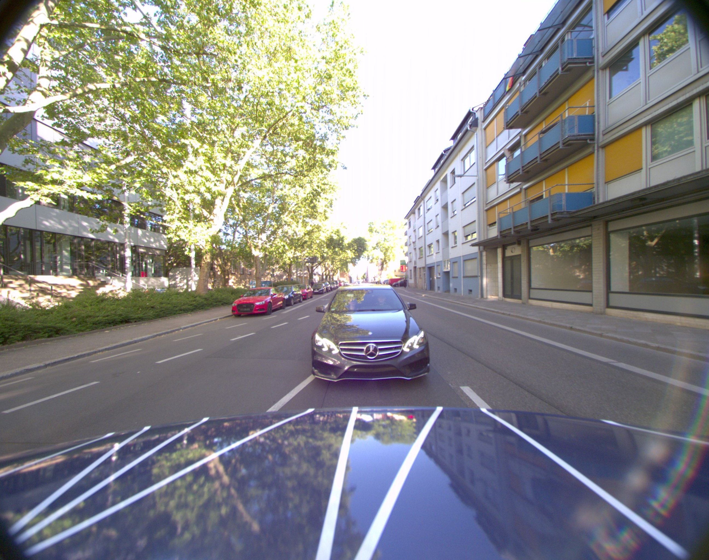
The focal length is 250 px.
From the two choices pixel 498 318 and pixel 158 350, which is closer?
pixel 158 350

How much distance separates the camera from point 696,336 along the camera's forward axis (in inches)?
246

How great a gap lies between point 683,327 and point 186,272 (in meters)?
45.5

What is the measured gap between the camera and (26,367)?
5.46 m

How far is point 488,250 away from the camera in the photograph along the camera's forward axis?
1684 centimetres

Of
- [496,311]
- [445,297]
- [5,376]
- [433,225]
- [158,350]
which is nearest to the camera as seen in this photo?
[5,376]

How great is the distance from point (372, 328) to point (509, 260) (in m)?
13.7

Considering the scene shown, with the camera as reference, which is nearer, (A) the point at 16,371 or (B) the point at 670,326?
(A) the point at 16,371

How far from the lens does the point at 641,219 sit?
25.3 ft

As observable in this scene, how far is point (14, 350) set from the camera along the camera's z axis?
6.23m

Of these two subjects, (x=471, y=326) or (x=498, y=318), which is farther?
(x=498, y=318)

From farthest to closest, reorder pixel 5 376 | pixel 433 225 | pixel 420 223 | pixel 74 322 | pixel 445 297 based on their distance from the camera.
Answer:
pixel 420 223 → pixel 433 225 → pixel 445 297 → pixel 74 322 → pixel 5 376

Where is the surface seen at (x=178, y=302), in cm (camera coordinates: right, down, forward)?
(-902, 102, 1269)

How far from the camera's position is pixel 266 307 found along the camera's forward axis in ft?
40.1

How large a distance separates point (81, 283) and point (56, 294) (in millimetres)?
2766

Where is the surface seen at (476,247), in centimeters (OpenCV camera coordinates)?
(803, -238, 1657)

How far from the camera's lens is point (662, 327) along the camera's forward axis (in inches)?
283

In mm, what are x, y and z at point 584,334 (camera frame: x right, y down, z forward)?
(6549, 1462, 7125)

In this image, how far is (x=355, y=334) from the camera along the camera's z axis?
12.4 feet

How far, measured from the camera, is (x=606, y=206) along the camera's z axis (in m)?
7.75

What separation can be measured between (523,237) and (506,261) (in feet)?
6.95

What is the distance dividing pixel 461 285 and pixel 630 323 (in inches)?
521

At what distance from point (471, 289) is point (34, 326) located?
859 inches
